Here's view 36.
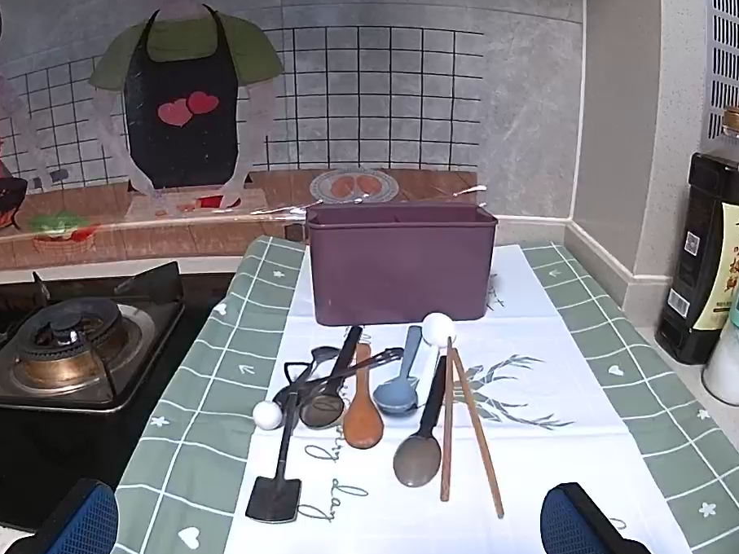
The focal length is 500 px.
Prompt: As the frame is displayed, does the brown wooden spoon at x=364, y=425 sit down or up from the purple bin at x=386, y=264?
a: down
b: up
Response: a: down

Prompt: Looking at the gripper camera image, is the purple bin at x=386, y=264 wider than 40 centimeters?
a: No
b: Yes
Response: a: No

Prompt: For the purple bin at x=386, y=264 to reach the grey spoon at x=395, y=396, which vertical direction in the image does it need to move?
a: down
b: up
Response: a: down

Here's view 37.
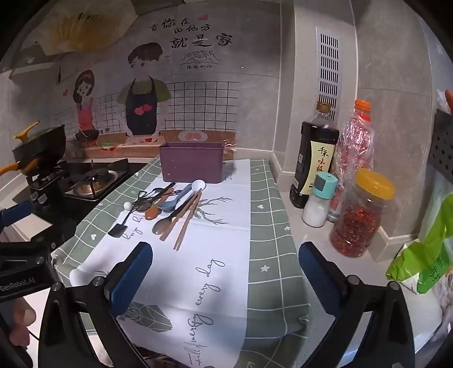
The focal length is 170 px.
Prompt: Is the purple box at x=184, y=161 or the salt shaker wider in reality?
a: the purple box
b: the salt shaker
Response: a: the purple box

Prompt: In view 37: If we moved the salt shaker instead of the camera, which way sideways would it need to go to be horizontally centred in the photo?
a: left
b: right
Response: a: left

